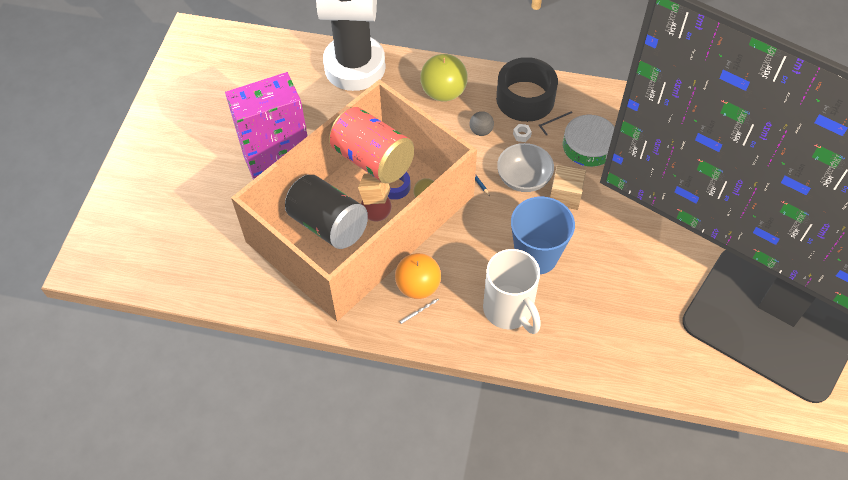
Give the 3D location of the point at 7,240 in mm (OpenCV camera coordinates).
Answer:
(-1053, 1, 2308)

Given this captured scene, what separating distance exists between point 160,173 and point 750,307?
0.928 m

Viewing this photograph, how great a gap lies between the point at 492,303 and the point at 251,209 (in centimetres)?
36.2

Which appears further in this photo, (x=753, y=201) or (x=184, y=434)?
(x=184, y=434)

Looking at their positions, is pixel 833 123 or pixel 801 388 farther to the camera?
pixel 801 388

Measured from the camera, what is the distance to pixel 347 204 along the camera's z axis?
4.323 ft

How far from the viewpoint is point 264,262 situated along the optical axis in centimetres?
137.4

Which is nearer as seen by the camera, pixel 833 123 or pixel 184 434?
pixel 833 123

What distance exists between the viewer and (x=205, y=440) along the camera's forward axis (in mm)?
2028

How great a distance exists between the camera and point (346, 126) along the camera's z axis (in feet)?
4.338

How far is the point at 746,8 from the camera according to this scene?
2.714m

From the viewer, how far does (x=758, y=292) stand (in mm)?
1329

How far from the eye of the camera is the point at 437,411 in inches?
81.05

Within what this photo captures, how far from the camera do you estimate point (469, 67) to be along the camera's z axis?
1.576 m

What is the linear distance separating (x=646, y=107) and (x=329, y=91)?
0.608 metres

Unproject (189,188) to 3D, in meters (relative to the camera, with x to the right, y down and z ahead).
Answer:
(-0.372, -0.082, 1.447)

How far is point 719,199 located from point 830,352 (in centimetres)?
29.8
